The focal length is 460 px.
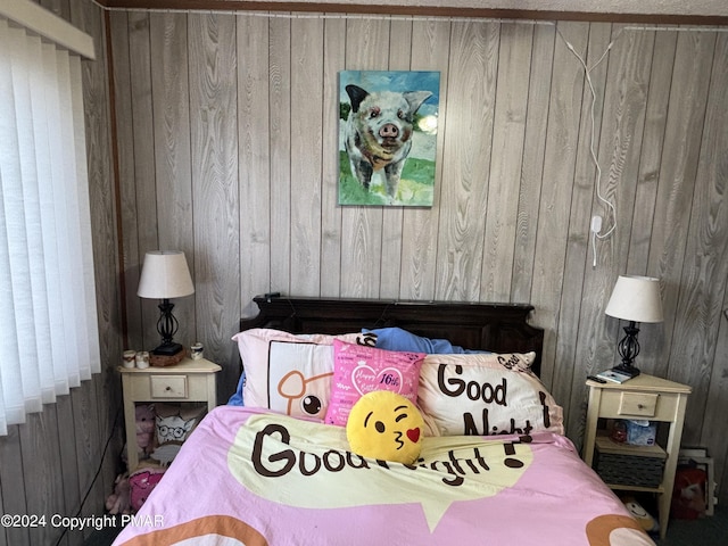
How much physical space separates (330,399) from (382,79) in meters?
1.52

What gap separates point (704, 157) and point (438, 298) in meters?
1.49

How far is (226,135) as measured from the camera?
2.31 m

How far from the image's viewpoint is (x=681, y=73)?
2219mm

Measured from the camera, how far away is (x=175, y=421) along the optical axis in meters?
2.28

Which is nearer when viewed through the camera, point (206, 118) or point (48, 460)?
point (48, 460)

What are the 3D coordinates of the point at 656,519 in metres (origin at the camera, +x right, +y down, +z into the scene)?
(1.46, 1.23, 2.28)

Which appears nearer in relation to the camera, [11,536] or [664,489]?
[11,536]

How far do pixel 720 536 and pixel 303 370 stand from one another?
7.21 feet

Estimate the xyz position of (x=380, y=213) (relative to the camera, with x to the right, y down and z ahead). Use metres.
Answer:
(0.08, -0.31, 2.35)

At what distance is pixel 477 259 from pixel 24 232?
1.96 meters

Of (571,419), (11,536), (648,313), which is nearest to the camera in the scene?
(11,536)

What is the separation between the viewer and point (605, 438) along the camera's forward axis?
7.70 ft

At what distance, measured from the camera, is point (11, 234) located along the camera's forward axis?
1.60 metres

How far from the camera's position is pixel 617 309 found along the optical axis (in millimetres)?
2174

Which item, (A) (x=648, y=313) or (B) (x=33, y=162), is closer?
(B) (x=33, y=162)

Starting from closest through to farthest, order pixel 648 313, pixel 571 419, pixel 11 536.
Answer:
1. pixel 11 536
2. pixel 648 313
3. pixel 571 419

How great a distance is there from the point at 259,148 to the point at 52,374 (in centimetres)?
135

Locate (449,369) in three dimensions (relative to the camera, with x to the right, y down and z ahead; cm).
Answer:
(38, 42, 201)

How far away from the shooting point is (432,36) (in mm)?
2207

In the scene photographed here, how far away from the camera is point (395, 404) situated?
5.63 feet

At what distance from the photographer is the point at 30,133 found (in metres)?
1.67

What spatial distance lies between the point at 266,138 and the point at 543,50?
1420 millimetres
